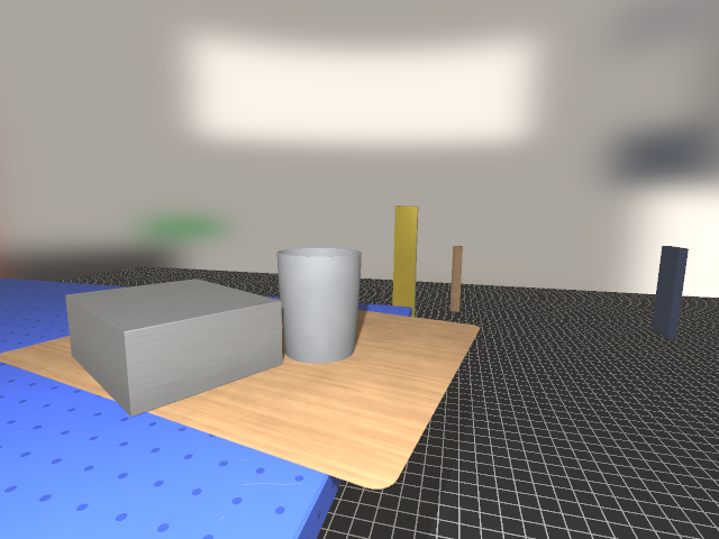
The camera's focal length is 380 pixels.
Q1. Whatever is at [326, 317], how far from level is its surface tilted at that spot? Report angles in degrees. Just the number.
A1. 86

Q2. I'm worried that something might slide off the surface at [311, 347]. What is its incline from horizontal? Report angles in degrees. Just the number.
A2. 85

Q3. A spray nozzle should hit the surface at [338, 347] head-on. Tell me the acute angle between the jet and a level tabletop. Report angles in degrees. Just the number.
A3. 5

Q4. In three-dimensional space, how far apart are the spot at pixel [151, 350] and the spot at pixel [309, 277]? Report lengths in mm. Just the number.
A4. 163

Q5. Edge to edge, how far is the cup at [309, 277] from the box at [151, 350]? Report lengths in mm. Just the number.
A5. 12

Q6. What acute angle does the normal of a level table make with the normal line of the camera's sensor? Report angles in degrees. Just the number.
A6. 82

